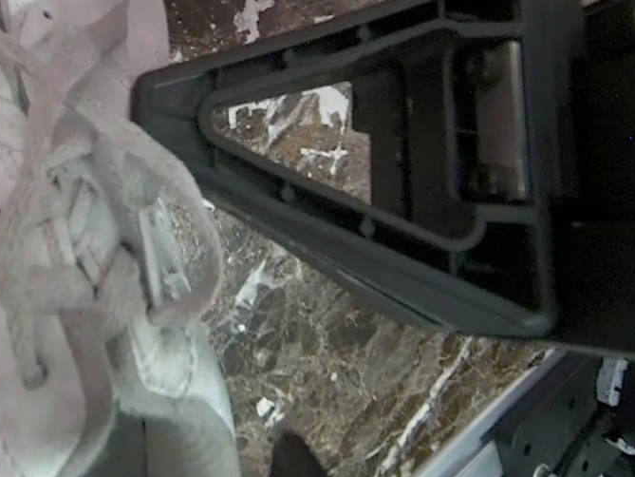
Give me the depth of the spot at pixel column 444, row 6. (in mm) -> It's roughly 135 mm from the lens.
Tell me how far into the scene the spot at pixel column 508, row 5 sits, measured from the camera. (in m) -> 0.135 m or so.
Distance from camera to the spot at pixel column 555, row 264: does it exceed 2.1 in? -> yep
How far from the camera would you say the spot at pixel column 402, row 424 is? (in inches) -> 13.9 in.
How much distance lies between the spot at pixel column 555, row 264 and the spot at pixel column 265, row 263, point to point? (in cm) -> About 15.7 cm apart.
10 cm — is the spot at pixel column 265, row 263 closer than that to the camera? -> nope
